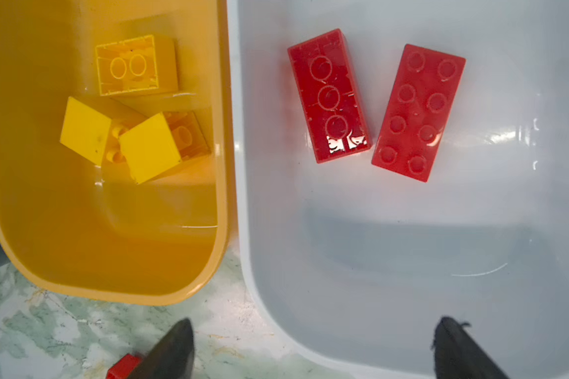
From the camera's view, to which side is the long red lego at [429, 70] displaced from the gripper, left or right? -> Right.
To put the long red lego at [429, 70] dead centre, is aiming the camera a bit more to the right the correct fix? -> Yes.
